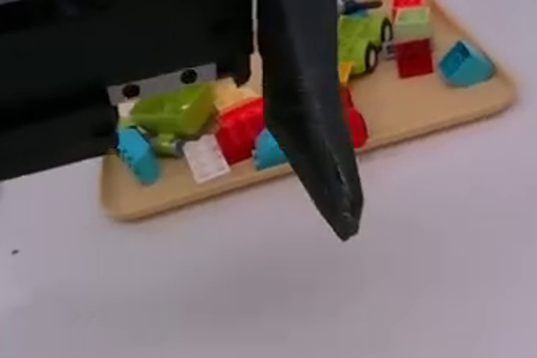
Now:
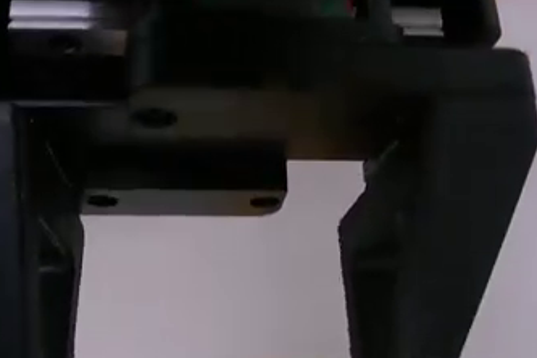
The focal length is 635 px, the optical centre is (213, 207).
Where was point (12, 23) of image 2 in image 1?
moved
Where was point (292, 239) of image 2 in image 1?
out of view
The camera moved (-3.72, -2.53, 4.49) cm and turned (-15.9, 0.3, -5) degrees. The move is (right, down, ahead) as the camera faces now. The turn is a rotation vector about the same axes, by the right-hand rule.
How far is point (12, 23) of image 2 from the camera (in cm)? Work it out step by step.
Same point in image 1: it moved, so can't triangulate
Depth by eye ≈ 11.4 cm
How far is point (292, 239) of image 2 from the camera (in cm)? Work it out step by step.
Same point in image 1: out of view, so can't triangulate
Depth by eye ≈ 38.4 cm
